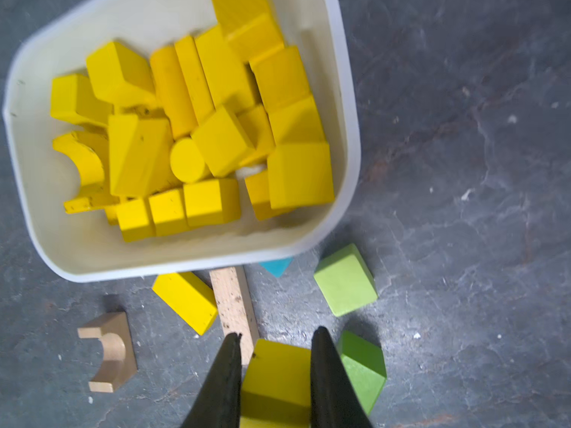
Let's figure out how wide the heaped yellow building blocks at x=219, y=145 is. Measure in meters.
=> 0.035 m.
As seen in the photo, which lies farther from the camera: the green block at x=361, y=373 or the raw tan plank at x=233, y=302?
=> The raw tan plank.
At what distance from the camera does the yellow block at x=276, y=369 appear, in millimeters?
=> 84 mm.
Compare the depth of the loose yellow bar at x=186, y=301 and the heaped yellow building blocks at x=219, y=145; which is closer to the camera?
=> The heaped yellow building blocks.
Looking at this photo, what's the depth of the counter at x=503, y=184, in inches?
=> 6.2 in.
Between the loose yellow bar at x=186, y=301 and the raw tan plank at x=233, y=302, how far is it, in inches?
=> 1.8 in.
